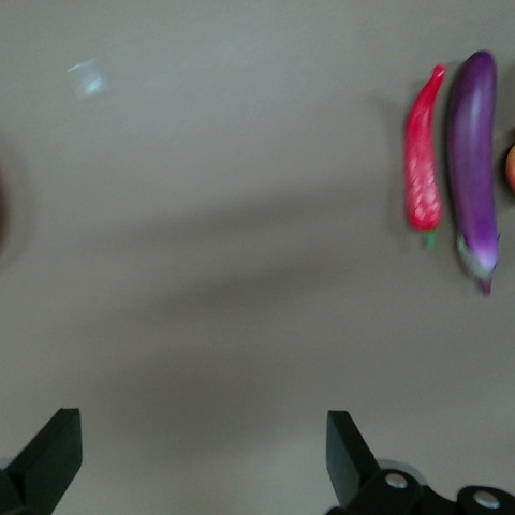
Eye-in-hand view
What's the real length of the eggplant seen at (472, 96), longest dimension?
A: 226 mm
B: 157 mm
A
Camera distance of the eggplant seen at (472, 96)?
A: 1812 mm
B: 3905 mm
C: 390 mm
D: 841 mm
C
